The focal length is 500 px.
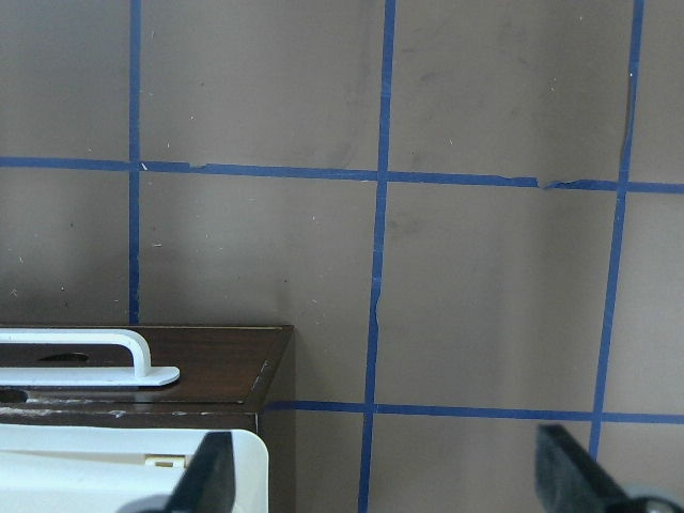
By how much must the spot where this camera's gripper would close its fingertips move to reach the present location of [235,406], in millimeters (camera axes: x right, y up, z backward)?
(-79, -34, -147)

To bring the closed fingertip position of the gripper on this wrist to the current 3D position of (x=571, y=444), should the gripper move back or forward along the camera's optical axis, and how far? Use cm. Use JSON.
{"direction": "back", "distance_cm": 3.1}

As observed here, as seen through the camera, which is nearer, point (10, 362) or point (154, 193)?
point (10, 362)

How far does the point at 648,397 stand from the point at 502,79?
35.9 centimetres

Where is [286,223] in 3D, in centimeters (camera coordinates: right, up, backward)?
(-5.6, 3.4, -49.5)

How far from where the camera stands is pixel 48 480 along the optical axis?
271 millimetres

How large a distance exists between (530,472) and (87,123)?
576 mm

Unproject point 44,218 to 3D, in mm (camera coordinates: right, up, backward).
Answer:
(-299, 40, -494)

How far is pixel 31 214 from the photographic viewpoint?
0.494 meters

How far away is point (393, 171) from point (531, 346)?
0.749ft

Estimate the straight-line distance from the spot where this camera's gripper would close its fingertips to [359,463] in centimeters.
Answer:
39.7

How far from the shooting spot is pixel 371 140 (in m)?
0.485

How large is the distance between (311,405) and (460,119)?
32.6 centimetres

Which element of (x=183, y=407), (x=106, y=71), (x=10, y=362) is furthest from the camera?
(x=106, y=71)

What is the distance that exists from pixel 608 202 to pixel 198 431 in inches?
17.00

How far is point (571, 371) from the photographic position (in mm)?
512

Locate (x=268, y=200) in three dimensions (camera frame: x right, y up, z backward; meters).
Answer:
(-0.074, 0.057, -0.492)

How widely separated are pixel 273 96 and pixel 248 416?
1.020 feet

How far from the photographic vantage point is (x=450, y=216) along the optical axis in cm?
49.4

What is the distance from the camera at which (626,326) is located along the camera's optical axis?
50.7cm

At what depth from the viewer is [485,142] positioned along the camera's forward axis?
48.5 cm

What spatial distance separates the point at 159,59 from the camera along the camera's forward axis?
1.563 feet

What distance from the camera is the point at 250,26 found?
0.473 metres

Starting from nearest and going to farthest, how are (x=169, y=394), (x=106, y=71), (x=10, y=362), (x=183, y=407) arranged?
(x=183, y=407), (x=169, y=394), (x=10, y=362), (x=106, y=71)

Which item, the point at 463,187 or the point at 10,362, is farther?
the point at 463,187

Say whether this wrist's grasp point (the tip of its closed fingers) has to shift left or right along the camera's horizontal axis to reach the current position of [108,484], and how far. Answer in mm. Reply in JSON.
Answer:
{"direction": "left", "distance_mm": 140}

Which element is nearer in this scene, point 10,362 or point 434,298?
point 10,362
